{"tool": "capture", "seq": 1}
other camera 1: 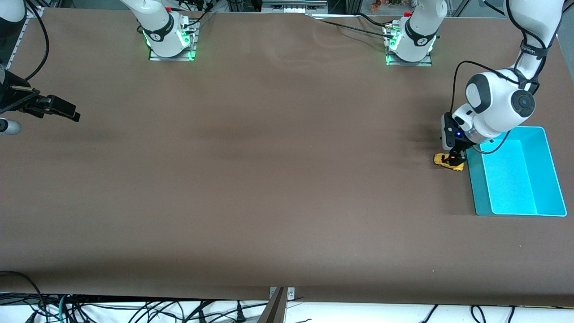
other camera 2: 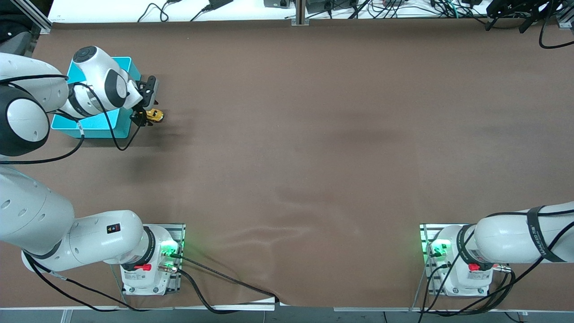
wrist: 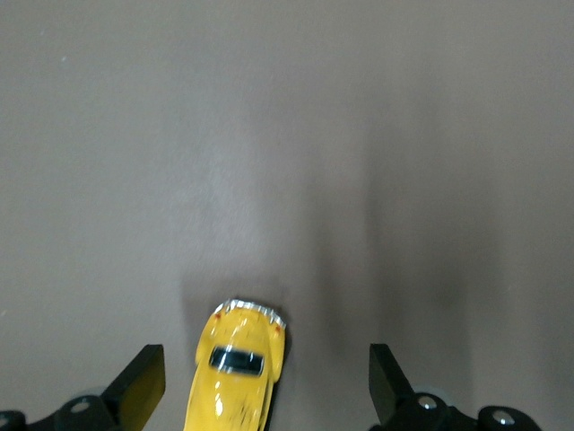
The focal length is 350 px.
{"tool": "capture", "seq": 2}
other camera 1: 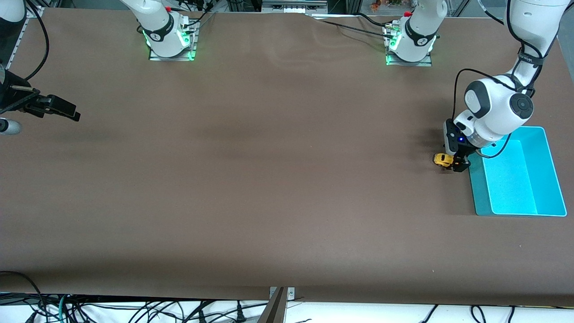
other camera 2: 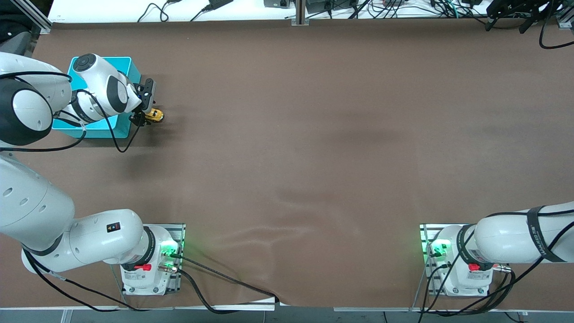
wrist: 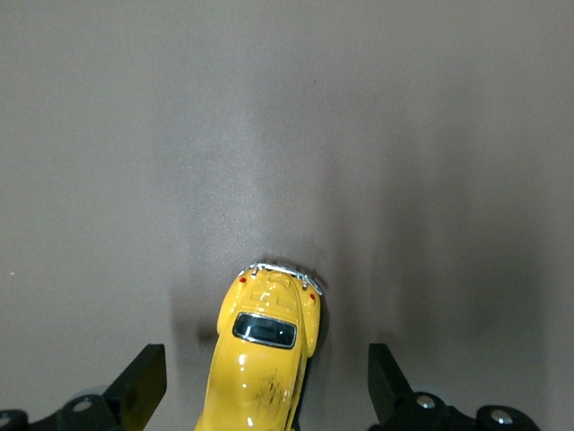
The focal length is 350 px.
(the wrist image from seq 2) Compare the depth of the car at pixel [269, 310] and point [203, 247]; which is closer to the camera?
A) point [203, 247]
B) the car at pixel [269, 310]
B) the car at pixel [269, 310]
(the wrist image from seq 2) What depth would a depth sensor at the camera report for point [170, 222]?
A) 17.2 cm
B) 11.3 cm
A) 17.2 cm
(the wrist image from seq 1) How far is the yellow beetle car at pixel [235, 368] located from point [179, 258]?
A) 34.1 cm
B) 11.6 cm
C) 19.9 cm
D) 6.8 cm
D) 6.8 cm
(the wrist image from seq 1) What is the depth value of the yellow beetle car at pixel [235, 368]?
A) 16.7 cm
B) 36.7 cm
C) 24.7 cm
A) 16.7 cm
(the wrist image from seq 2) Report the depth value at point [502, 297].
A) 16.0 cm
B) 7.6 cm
A) 16.0 cm
